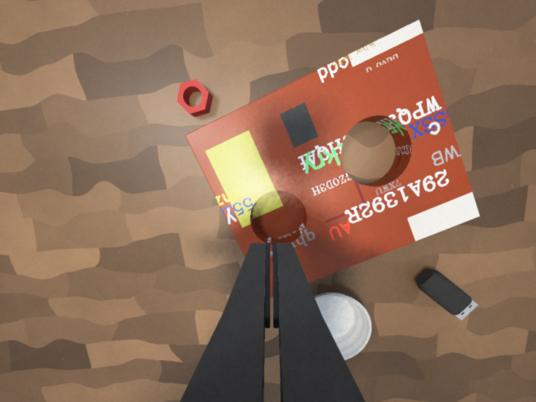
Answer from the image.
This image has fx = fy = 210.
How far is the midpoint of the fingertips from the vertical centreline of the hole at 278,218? About 0.4 centimeters.
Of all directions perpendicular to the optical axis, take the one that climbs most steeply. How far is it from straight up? About 80 deg.
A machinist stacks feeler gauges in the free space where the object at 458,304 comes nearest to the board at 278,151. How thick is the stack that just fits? About 3.3 centimeters.
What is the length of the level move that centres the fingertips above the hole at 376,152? About 7.8 centimeters.
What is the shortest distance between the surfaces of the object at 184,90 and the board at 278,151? About 1.1 centimeters.
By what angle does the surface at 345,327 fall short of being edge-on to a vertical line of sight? About 89 deg.
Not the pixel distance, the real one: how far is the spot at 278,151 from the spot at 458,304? About 17.0 centimeters.
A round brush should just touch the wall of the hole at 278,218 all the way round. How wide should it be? About 3.8 centimeters.
